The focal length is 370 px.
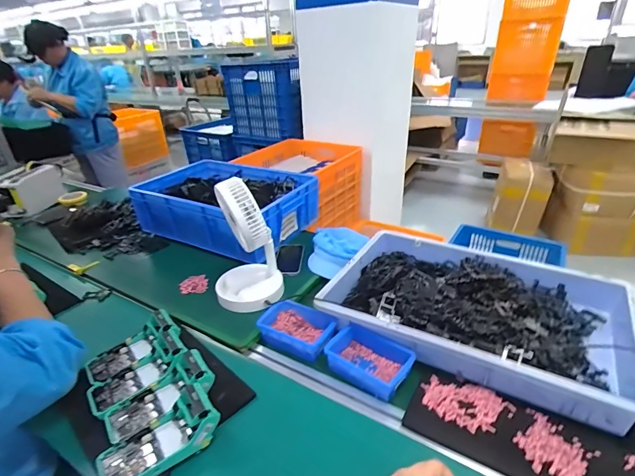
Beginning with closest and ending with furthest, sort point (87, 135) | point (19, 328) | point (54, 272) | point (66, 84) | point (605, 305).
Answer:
point (19, 328)
point (605, 305)
point (54, 272)
point (66, 84)
point (87, 135)

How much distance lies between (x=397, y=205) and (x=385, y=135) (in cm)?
56.1

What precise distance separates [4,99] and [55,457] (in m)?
1.816

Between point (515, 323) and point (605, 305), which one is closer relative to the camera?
point (515, 323)

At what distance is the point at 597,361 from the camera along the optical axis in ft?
2.181

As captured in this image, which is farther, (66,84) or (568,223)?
(568,223)

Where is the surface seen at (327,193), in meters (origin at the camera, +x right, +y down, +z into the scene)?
(0.045, -0.202, 1.669)

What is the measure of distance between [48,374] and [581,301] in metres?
1.022

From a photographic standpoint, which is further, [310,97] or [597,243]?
[597,243]

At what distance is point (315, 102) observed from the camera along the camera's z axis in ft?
6.215

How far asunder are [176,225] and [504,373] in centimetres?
93.3

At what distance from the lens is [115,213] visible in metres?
1.233

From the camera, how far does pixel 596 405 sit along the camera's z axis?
55.1cm

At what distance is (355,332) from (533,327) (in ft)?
1.107

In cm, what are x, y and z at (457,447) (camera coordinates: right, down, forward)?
(21.3, 32.1, 54.9)

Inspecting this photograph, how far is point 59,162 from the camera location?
2.008m

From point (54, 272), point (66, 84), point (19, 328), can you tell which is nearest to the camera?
point (19, 328)

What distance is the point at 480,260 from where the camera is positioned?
88.4 centimetres

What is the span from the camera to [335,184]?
1708 millimetres

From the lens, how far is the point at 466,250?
91.5 centimetres

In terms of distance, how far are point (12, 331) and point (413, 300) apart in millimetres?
692

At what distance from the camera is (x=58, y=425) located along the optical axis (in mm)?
575

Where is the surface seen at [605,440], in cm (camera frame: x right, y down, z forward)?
(43.3, 30.6, 54.5)
